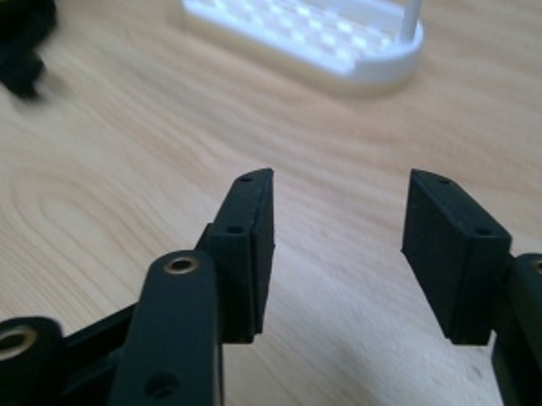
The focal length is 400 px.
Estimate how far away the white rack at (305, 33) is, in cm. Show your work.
Real size ≈ 13.8 cm
Opposite edges: (203, 32), (425, 32)
Size in pixels = 425 - 203 = 222 px
Depth = focal length × real size / size in pixels = 400 × 13.8 / 222 = 24.9 cm
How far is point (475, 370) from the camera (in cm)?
12.9
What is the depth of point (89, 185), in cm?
17.3
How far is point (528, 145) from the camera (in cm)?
19.7
